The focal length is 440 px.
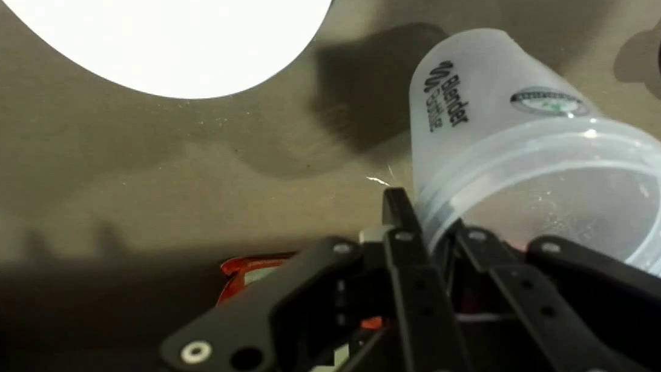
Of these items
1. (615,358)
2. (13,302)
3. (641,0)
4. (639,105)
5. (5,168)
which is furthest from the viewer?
(13,302)

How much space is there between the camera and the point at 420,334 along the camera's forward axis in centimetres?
8.2

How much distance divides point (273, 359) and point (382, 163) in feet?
0.881

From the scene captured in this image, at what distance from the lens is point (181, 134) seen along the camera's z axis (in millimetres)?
340

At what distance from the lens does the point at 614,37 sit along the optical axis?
268mm

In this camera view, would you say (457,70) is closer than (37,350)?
Yes

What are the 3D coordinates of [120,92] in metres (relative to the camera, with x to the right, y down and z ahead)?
(-0.150, -0.067, 0.319)

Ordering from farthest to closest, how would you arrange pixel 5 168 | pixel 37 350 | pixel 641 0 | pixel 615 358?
pixel 37 350 > pixel 5 168 > pixel 641 0 > pixel 615 358

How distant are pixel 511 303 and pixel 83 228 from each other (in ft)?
1.402

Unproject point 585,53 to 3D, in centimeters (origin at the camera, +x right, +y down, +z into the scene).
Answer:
(16.1, -8.3, 27.6)

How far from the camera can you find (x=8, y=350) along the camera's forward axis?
1.978 ft

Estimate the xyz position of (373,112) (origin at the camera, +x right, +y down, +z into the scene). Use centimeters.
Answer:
(3.1, -5.2, 31.6)

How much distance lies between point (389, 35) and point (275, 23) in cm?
8.9

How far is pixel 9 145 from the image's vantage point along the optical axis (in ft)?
1.180

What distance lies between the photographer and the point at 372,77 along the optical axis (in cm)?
29.7

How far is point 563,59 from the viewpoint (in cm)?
28.0

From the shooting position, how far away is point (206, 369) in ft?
0.268

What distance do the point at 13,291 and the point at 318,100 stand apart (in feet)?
1.424

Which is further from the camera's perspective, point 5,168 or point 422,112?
point 5,168

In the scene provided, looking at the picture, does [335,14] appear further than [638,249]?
Yes

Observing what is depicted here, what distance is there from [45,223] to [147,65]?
10.92 inches

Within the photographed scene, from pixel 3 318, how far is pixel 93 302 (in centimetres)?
13.6

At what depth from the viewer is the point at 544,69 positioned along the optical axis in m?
0.177
